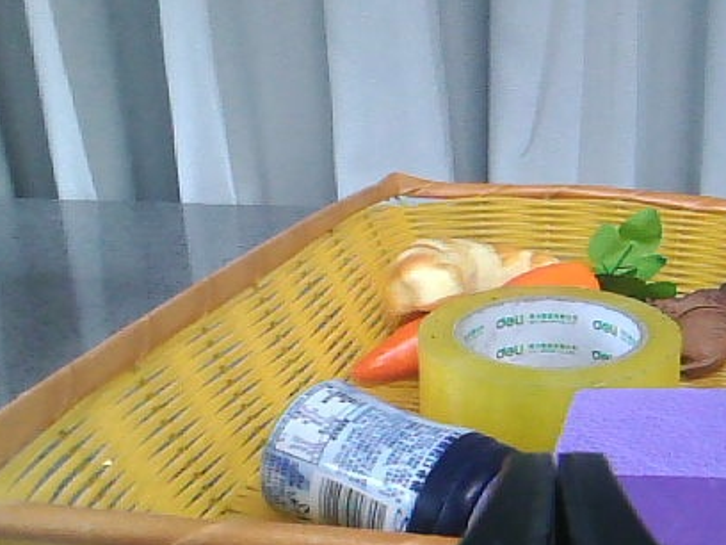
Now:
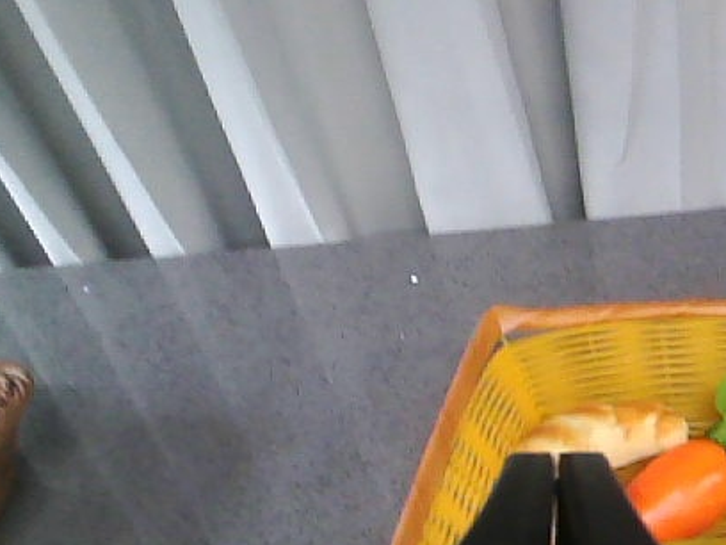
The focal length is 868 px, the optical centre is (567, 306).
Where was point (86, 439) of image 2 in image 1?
out of view
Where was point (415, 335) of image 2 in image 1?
hidden
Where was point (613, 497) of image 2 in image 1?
on the gripper
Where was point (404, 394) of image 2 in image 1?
hidden
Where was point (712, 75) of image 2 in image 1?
[615, 77]
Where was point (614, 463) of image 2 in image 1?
[489, 291]
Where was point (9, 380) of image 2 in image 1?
out of view
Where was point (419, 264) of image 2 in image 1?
hidden
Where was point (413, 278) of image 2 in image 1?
hidden
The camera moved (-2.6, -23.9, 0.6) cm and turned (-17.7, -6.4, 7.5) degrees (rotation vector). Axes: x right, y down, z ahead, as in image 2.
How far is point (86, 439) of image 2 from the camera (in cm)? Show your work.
Same point in image 1: out of view, so can't triangulate
Estimated depth ≈ 58.8 cm
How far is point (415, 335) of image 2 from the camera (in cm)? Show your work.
Same point in image 1: hidden, so can't triangulate
Estimated depth ≈ 62.1 cm
